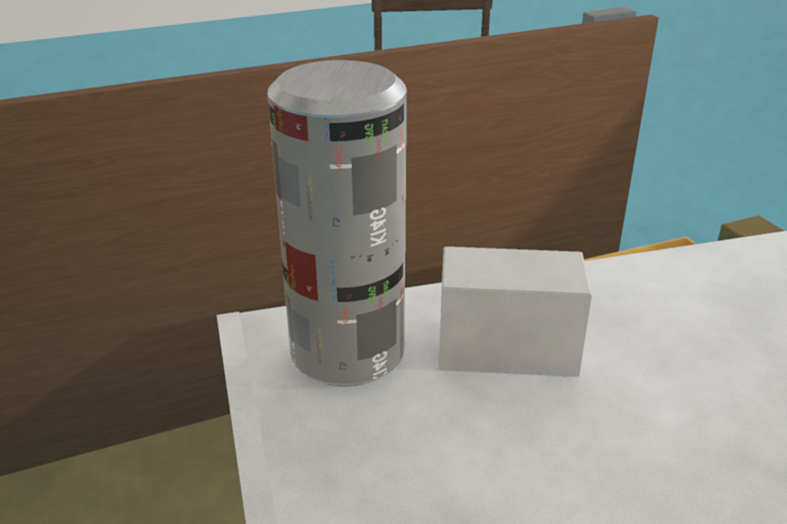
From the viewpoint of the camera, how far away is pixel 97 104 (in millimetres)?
1018

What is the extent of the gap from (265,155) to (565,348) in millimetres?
846

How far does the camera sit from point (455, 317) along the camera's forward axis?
35.4 centimetres

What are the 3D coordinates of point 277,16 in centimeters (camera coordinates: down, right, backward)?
(-152.0, -71.8, -502.7)

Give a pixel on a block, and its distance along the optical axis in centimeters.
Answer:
[513, 311], 35.0 centimeters

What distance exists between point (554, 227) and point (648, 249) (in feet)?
0.802

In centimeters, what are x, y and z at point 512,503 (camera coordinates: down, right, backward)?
(9.1, 4.5, -30.6)

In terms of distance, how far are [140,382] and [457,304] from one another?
1.005m

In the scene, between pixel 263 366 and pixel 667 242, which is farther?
pixel 667 242

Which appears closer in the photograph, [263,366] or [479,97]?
[263,366]

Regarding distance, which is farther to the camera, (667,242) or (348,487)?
(667,242)

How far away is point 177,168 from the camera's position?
110.1 cm

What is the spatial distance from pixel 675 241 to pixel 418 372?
0.950 m

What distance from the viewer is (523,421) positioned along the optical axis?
0.343 metres

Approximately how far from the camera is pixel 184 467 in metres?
0.996

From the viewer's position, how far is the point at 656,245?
3.971ft

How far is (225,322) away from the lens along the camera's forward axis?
1.320ft

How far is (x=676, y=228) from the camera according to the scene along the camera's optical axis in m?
2.787
